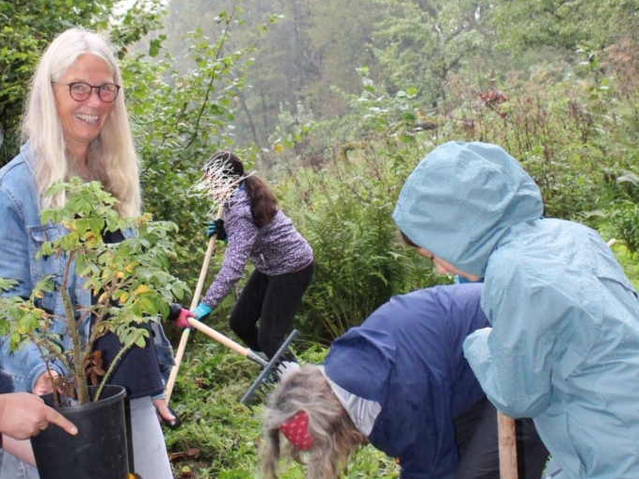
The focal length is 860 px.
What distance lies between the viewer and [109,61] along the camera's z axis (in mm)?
2636

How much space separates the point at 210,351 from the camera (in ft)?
22.1

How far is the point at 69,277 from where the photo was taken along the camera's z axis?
2469 millimetres

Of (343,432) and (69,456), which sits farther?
(343,432)

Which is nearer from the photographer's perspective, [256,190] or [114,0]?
[256,190]

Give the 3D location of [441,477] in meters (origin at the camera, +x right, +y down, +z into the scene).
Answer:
(0.39, 0.76, 2.76)

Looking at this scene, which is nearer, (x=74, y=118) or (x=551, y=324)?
(x=551, y=324)

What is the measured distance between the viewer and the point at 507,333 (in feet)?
6.71

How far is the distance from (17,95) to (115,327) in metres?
4.15

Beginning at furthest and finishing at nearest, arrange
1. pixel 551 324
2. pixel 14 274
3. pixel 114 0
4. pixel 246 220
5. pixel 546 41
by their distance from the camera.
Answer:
pixel 546 41
pixel 114 0
pixel 246 220
pixel 14 274
pixel 551 324

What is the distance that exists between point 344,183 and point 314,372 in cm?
553

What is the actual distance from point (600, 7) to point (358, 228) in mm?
15196

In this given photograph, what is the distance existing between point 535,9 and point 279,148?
18269 mm

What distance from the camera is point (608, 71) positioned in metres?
13.4

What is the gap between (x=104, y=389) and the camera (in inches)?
93.0

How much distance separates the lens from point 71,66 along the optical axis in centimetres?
256

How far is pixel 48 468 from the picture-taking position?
2.15 m

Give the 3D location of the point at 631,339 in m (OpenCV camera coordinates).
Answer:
(0.73, 0.23, 2.05)

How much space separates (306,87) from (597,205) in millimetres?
32431

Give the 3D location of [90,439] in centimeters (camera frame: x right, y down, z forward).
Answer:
(-58, 50, 215)

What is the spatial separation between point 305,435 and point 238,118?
135 feet

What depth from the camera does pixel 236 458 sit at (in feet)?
16.2

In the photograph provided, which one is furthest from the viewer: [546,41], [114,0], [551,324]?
[546,41]
